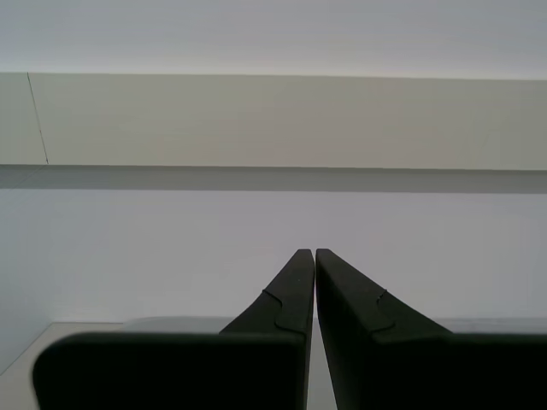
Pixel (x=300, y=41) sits 427 mm from the camera.
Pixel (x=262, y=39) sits 426 mm from the camera.
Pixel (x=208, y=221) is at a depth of 531 mm.
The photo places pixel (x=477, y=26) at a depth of 422 mm.
